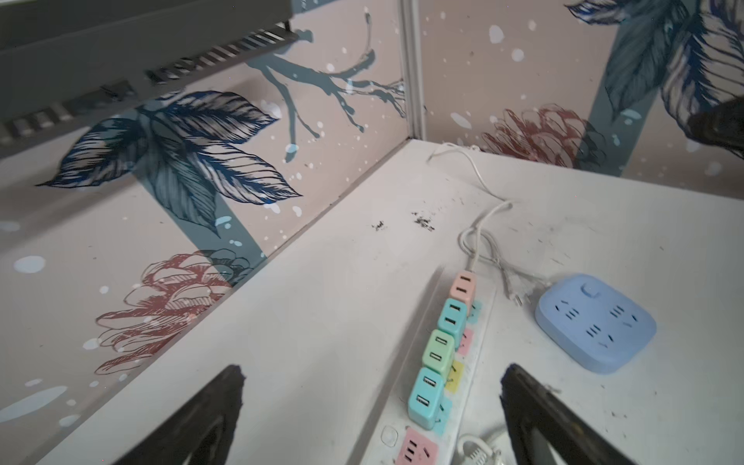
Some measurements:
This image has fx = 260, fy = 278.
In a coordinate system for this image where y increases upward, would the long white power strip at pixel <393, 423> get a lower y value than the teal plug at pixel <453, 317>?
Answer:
Yes
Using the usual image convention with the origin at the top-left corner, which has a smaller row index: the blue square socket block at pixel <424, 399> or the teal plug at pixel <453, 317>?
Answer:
The teal plug
